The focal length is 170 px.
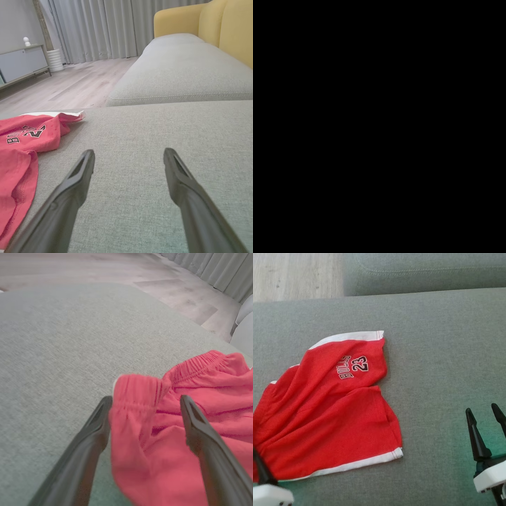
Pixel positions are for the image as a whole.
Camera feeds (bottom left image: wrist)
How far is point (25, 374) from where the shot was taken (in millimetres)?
160

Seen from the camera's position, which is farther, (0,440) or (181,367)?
(181,367)

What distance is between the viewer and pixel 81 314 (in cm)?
24.8

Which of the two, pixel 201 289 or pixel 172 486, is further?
pixel 201 289

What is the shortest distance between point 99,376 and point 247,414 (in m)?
0.150

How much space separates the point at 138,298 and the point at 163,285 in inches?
70.96

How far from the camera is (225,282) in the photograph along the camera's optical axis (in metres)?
3.021

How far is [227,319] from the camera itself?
191.1 centimetres

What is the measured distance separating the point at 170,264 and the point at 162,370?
3549 mm

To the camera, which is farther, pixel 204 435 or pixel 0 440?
pixel 0 440

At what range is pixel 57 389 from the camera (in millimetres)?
157

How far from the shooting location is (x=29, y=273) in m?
1.102

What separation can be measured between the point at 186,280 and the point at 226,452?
3.038 meters

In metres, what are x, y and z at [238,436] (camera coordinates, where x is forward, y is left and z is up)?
(0.139, -0.099, -0.051)

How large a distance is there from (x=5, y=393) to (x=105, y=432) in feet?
0.344

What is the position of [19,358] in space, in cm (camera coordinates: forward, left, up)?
(17.0, 9.9, 1.9)

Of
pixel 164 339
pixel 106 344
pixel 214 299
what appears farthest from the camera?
pixel 214 299

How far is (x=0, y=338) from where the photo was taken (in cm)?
18.2

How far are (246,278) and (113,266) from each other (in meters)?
2.567

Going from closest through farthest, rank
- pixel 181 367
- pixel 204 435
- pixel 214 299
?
pixel 204 435 < pixel 181 367 < pixel 214 299

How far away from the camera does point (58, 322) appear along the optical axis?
22.2 cm

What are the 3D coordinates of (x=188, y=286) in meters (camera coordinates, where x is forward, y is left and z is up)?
(2.332, -0.861, 1.284)

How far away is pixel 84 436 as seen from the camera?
0.077 m
